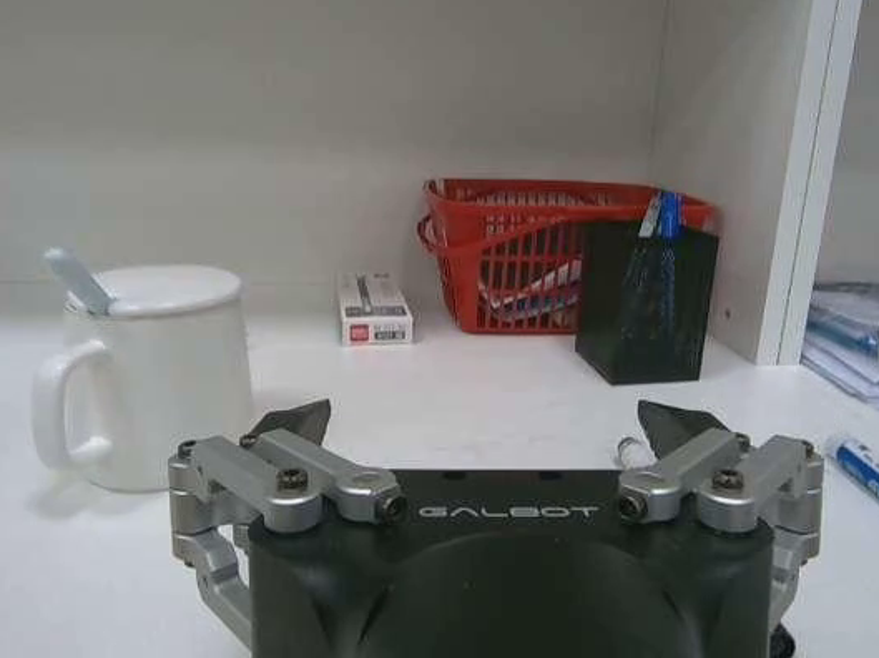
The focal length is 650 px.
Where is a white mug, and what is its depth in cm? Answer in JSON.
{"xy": [150, 376], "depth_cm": 30.4}
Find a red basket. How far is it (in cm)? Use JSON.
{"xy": [504, 238], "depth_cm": 51.4}
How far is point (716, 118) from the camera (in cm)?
57.6
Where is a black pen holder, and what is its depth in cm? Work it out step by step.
Position in the image: (648, 288)
Opposite edges: (637, 382), (652, 238)
Apparent size = √((652 - 637)² + (382 - 238)²) = 145 px
True size ≈ 10.5 cm
Distance = focal length · true size / apparent size = 650 · 10.5 / 145 = 47.1 cm
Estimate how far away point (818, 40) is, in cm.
45.9
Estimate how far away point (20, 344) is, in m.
0.505
